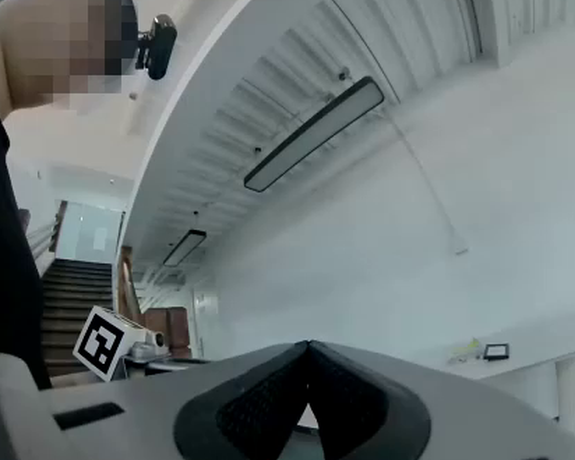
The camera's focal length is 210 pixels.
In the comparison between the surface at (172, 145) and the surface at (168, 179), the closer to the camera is the surface at (172, 145).
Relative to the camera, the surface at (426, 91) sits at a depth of 134 cm.
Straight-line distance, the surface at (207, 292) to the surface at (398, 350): 301 cm.
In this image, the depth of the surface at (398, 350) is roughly 120 cm.
